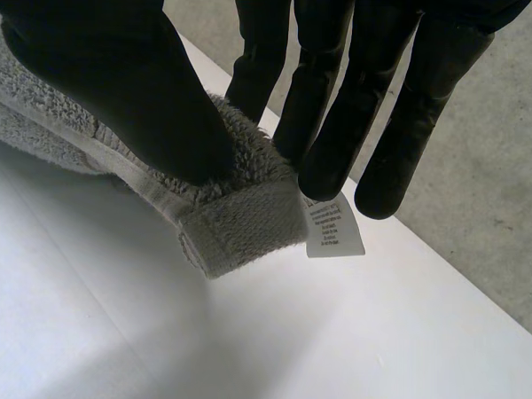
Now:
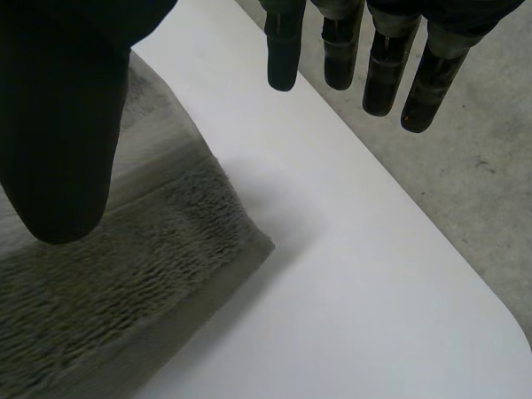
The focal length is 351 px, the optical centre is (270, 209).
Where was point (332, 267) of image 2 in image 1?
[378, 330]
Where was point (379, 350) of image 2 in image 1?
[424, 394]
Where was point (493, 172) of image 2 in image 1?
[511, 229]
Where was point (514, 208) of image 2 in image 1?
out of view
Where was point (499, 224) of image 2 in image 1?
[527, 274]
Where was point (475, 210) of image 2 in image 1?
[502, 263]
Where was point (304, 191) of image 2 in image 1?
[348, 270]
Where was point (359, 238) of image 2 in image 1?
[397, 303]
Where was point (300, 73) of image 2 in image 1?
hidden
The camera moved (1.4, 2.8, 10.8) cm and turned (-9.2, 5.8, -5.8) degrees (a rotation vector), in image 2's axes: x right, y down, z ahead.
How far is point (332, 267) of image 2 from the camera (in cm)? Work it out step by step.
In image 1: (378, 330)
Lens distortion: small
With the camera's turn undone = (378, 330) rotated by (9.2, -5.8, 5.8) degrees = (327, 276)
Shift in y = 276 − 267 = 9 px, too small to triangulate
Depth ≈ 26.9 cm
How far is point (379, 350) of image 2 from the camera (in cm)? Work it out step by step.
In image 1: (424, 394)
Lens distortion: small
With the camera's turn undone = (424, 394) rotated by (9.2, -5.8, 5.8) degrees = (360, 333)
Shift in x = 360 − 379 = -19 px
Pixels from centre = 360 − 270 = 90 px
Depth = (focal length × move right − pixels from centre × move ahead) ÷ shift = (351 × 1.4 − 90 × 10.8) ÷ (-19) = (491.4 − 972) ÷ (-19) = -480.6 ÷ (-19) = 25.3 cm
